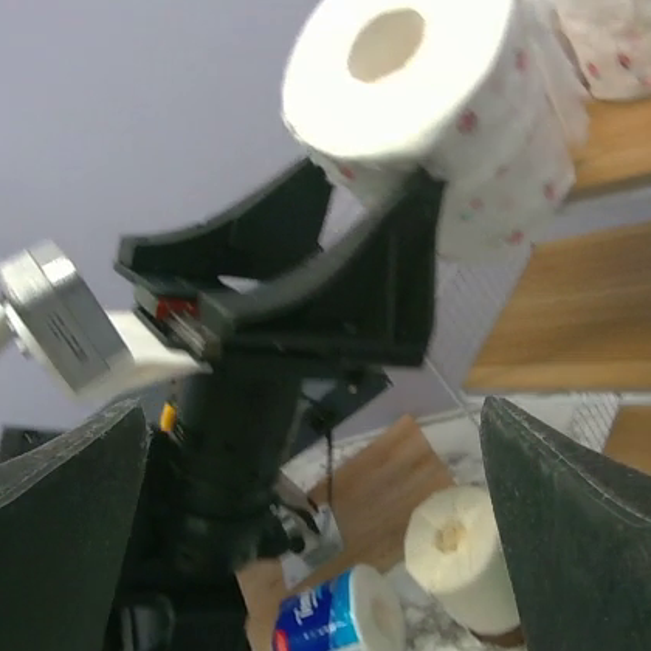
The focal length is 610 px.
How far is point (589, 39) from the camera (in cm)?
33.5
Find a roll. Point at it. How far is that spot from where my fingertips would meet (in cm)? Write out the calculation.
Where the fingertips would meet: at (310, 415), depth ≈ 14.9 cm
Roll: at (453, 555), depth ≈ 57.4 cm
Forward = object depth - fingertip depth = 57.4 - 14.9 = 42.5 cm
Right of the fingertips ≈ 11.7 cm
Down from the fingertips ≈ 18.9 cm
Total distance = sqrt(forward^2 + right^2 + down^2) = sqrt(42.5^2 + 11.7^2 + 18.9^2) = 48.0 cm
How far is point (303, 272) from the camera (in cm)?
23.0
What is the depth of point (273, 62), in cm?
65.5
